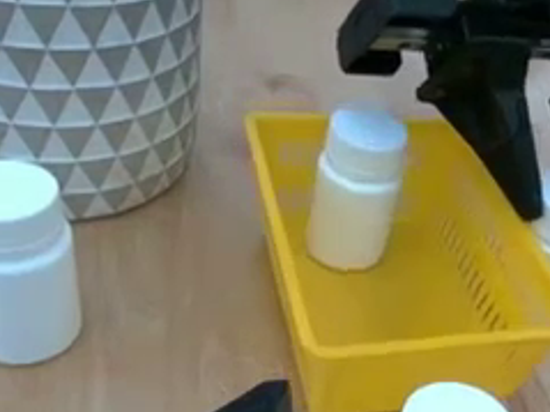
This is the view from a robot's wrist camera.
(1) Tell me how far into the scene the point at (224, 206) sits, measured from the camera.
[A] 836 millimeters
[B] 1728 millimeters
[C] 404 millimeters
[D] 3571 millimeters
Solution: C
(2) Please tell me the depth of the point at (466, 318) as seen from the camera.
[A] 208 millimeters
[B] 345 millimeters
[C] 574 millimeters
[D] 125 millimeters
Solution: B
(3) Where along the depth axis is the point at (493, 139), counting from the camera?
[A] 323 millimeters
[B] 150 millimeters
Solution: A
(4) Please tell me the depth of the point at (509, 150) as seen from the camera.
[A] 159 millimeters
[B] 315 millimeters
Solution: B
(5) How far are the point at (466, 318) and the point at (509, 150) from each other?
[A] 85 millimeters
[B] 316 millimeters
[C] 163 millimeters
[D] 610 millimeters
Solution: A
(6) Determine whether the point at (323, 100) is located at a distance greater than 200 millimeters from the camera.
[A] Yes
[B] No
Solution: A
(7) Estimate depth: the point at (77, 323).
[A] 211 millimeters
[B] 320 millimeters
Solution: B
